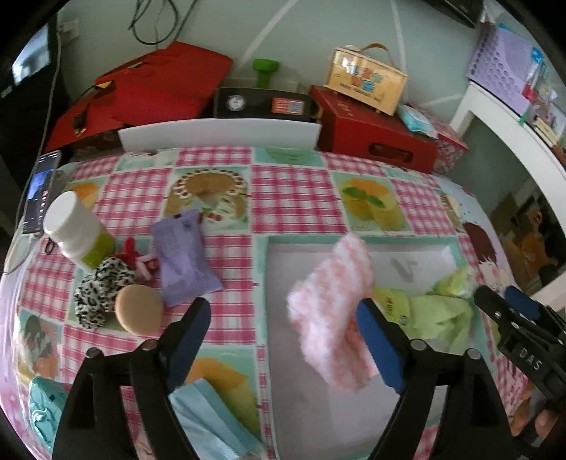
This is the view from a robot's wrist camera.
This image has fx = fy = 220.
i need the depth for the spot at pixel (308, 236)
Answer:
Estimated at 22.7 centimeters.
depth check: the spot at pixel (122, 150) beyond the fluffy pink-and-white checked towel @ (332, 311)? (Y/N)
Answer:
Y
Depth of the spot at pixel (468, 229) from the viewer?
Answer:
I'd estimate 33.1 centimeters.
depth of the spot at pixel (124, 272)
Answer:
About 17.6 centimeters from the camera.
